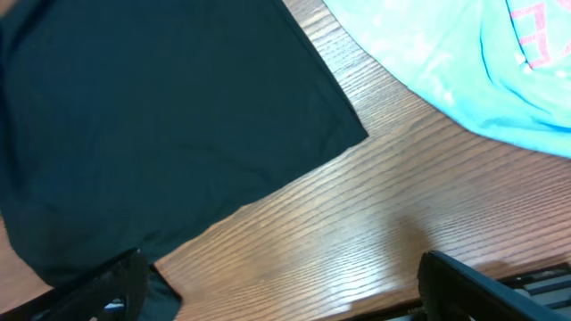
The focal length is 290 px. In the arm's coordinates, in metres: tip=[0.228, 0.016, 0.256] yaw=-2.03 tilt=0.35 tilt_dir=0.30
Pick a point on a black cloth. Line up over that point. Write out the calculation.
Black cloth: at (175, 108)
Where the gripper would land: (338, 151)
Error right in the image ~ -0.225 m
Error up in the image ~ 0.049 m
Image right, in the arm's axes = (cos(yaw), sin(yaw)) = (cos(-2.03), sin(-2.03)) = (-0.443, -0.896)
Image up, in the arm's axes = (-sin(yaw), cos(yaw)) = (0.896, -0.443)
Move = error right * image right + error up * image up = -0.225 * (-0.443, -0.896) + 0.049 * (0.896, -0.443) = (0.144, 0.180) m
Goal = tip + move = (0.228, 0.016) + (0.144, 0.180) = (0.372, 0.196) m
Length of the move = sqrt(0.144**2 + 0.180**2) = 0.231 m
Already lined up (within 0.02 m)? 0.231 >= 0.02, so no
